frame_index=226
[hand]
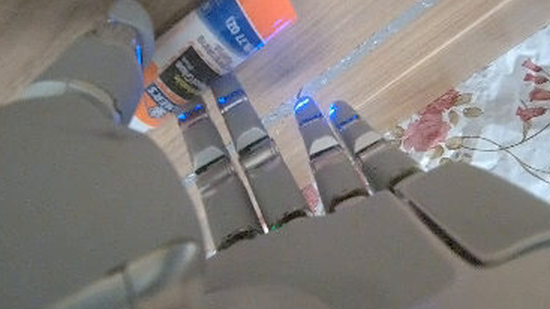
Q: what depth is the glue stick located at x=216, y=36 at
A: 5.2 inches
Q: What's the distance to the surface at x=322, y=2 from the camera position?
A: 6.9 inches
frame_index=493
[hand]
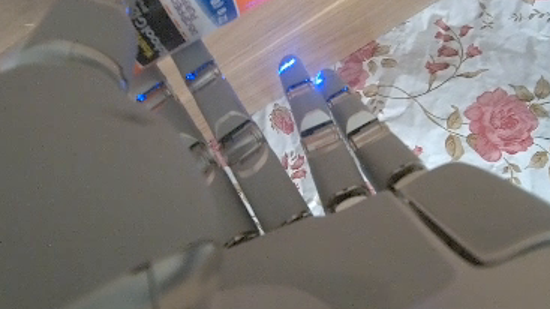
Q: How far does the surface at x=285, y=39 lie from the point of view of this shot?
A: 13.1 inches
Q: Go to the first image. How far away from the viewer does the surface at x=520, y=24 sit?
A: 14.3 inches
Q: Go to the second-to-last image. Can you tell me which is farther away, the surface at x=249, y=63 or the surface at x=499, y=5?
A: the surface at x=499, y=5
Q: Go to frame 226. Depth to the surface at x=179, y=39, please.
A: 5.2 inches
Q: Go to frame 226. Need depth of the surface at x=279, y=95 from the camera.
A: 9.3 inches
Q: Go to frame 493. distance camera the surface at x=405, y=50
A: 17.9 inches
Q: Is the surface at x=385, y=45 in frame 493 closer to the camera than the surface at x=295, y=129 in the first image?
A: no
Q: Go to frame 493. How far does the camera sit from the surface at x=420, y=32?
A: 18.1 inches
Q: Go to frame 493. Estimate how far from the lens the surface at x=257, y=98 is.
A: 17.5 inches
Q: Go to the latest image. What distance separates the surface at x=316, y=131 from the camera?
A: 4.9 inches
